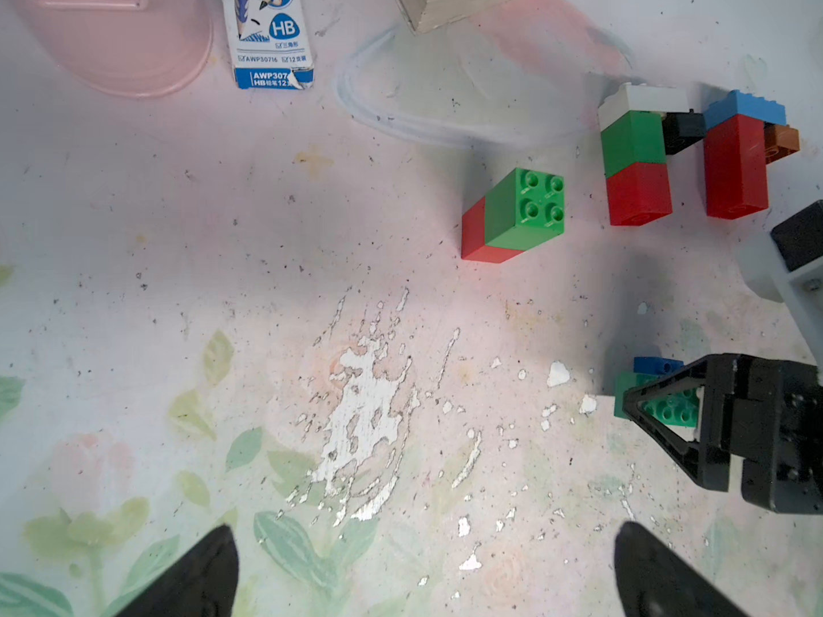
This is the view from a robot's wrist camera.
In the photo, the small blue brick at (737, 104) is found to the right of the gripper.
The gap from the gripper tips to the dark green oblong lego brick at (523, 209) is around 164 mm.
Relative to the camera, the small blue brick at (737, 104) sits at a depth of 338 mm.
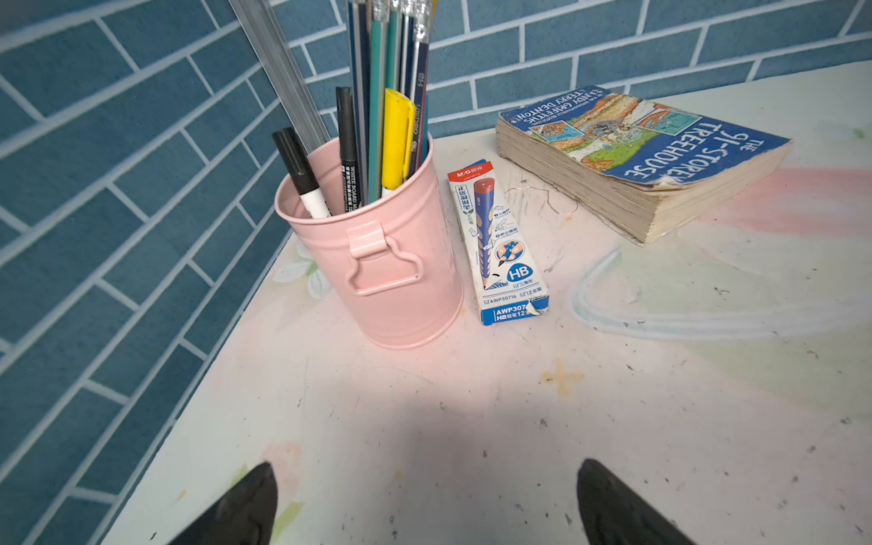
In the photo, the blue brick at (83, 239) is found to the left of the gripper.
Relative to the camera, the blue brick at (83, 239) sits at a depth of 248 mm.
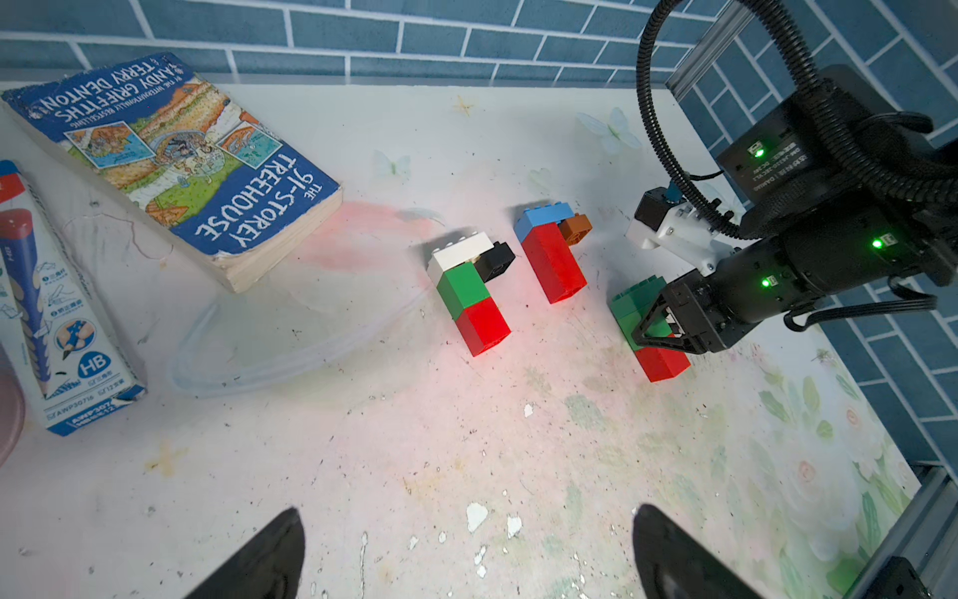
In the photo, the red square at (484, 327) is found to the right of the gripper.
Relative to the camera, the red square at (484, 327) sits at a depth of 309 mm.
